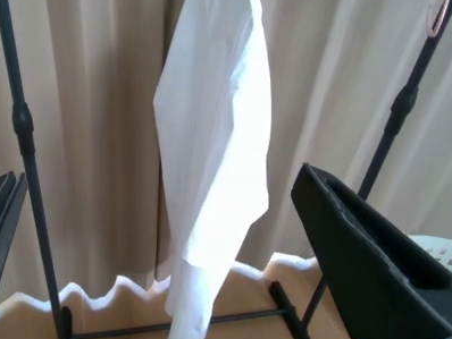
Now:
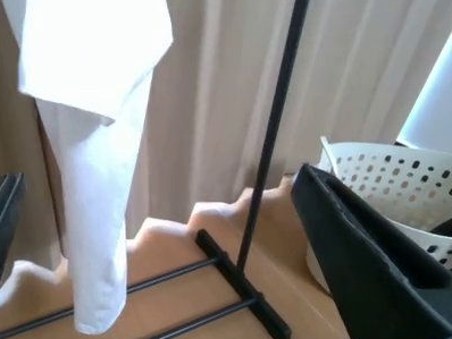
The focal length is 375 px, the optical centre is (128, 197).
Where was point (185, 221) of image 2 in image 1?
[262, 269]
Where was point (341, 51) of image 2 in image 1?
[442, 148]
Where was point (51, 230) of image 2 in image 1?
[151, 259]
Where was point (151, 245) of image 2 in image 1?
[229, 286]
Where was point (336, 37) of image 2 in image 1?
[438, 136]
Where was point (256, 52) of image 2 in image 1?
[353, 145]
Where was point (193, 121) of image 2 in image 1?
[285, 194]
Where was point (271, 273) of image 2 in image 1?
[333, 335]
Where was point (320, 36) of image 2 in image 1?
[421, 135]
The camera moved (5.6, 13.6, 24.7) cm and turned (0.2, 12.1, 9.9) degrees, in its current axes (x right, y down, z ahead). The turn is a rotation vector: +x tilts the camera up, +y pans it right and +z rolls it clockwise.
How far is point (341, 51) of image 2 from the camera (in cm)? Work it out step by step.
Same point in image 1: (442, 148)
Lens distortion: too large to triangulate
Estimated depth ≈ 109.0 cm
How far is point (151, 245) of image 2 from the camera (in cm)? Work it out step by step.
Same point in image 1: (229, 286)
Lens distortion: small
With the camera's turn undone = (229, 286) rotated by (-0.2, -12.1, -9.9) degrees = (161, 273)
Shift in y = 273 - 245 = 28 px
Pixels from centre = 273 - 197 = 76 px
Depth = (focal length × move down - pixels from centre × move ahead) / shift = (375 × 13.6 - 76 × 24.7) / 28 = (5100 - 1877.2) / 28 = 3222.8 / 28 = 115.1 cm
